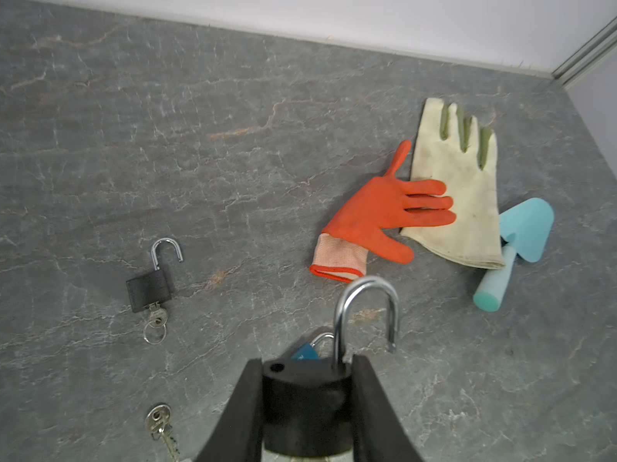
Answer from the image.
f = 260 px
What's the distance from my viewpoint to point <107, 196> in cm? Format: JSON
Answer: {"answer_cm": 26.8}
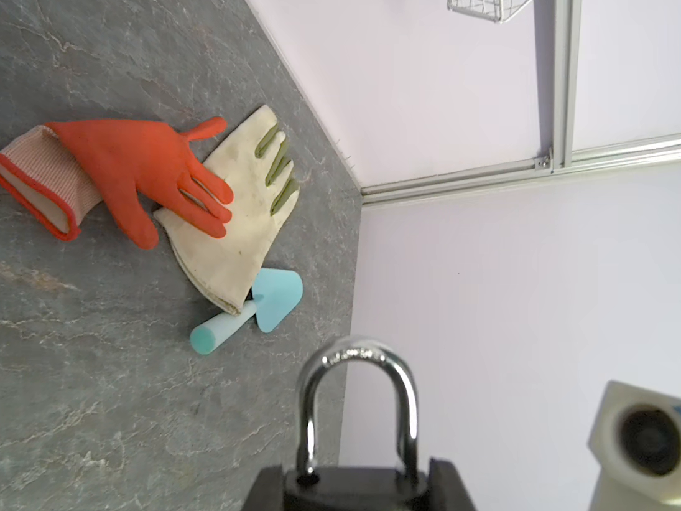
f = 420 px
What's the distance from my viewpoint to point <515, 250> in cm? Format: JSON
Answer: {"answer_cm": 76.8}
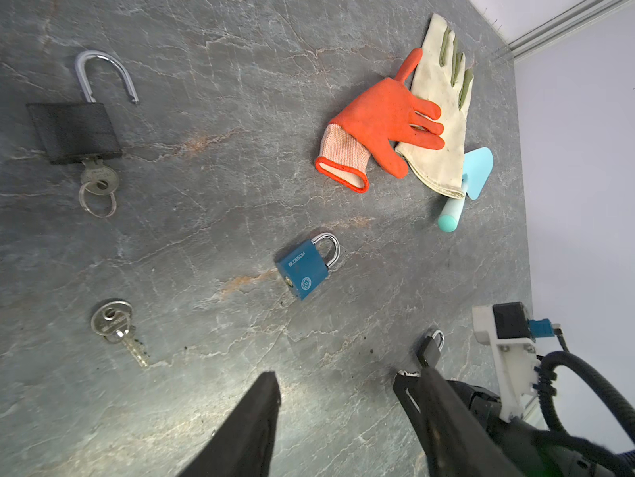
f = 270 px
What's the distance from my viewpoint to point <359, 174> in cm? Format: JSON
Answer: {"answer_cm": 25.9}
